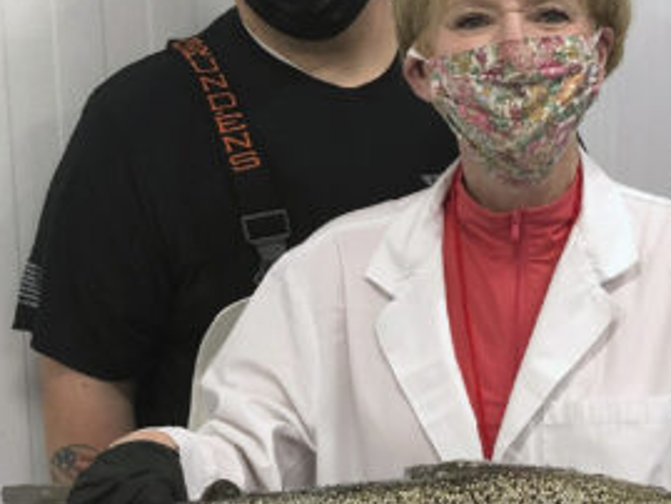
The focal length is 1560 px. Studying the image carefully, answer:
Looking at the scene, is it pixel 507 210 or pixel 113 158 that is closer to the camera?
pixel 507 210

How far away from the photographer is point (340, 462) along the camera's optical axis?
1.92 m

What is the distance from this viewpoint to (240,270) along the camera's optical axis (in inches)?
89.5

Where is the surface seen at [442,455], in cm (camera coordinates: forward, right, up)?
(182, 13, -24)

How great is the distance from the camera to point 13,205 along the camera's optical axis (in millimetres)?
2406

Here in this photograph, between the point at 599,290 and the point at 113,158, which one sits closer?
the point at 599,290

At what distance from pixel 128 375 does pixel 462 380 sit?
64 cm

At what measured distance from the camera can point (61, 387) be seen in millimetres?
2269

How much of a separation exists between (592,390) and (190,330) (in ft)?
2.31

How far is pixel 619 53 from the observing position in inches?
76.7

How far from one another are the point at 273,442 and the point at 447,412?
22 centimetres

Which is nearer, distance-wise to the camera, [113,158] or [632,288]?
[632,288]

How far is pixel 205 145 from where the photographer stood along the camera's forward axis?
7.43ft

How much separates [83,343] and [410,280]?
1.91 ft

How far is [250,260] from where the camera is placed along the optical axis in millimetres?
2270

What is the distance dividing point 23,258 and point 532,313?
898 mm

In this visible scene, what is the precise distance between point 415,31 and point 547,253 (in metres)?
0.31

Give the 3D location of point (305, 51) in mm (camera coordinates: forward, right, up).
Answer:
(2336, -42, 294)

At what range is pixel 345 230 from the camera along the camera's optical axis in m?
1.96

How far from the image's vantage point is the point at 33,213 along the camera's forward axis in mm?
2424

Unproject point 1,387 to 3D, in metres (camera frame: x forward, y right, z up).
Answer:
(2.41, -0.51, -0.21)
